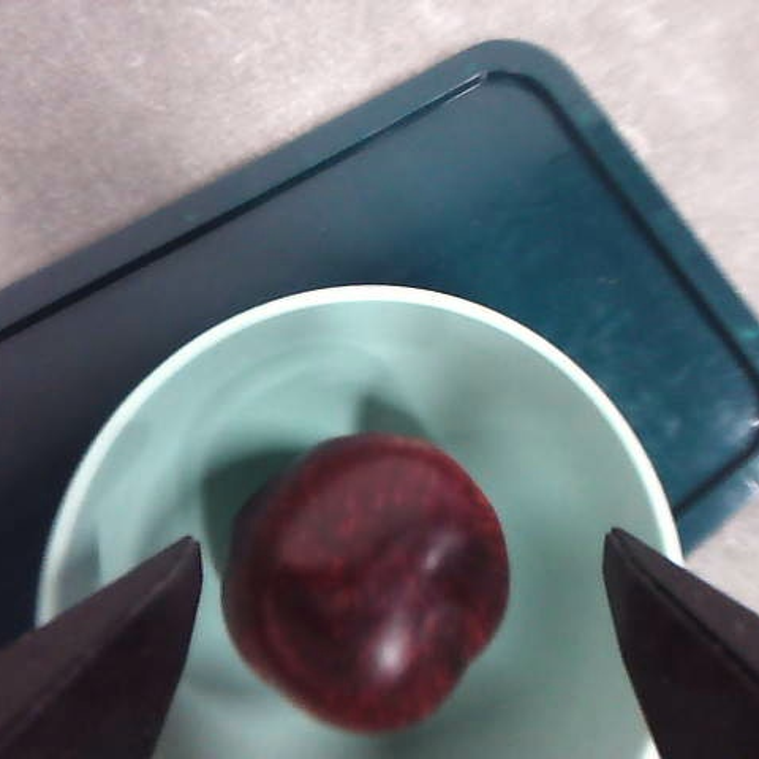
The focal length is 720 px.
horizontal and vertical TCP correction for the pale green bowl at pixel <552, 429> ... 3.3 centimeters to the right, then 0.3 centimeters up
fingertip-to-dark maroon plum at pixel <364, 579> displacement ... 0.9 centimeters to the left, then 1.2 centimeters down, then 0.9 centimeters forward
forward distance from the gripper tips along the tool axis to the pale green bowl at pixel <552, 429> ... 4.5 centimeters
